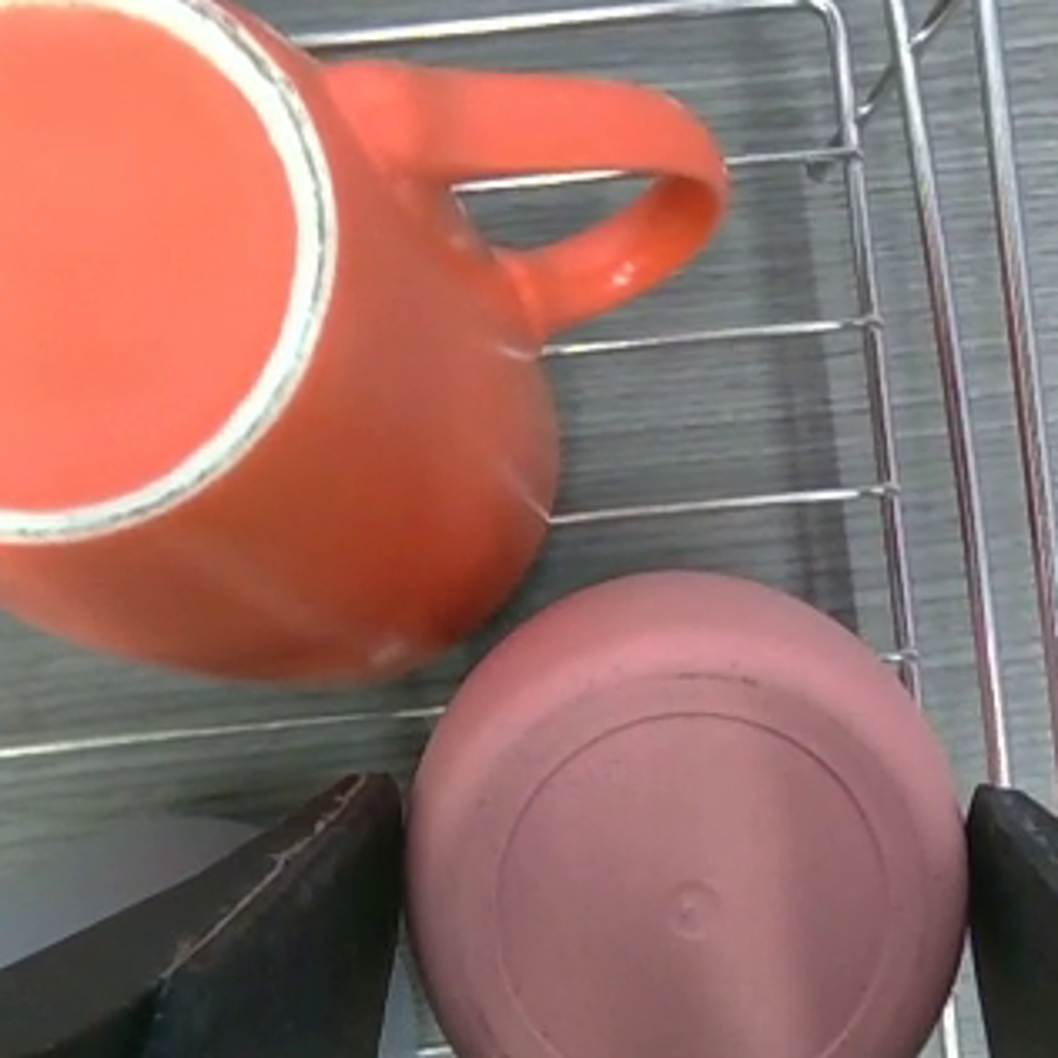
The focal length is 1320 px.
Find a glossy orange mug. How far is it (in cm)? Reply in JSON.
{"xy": [122, 292], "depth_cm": 12.2}
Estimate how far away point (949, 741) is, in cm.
25.5
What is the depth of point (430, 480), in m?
0.155
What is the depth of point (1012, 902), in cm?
12.6
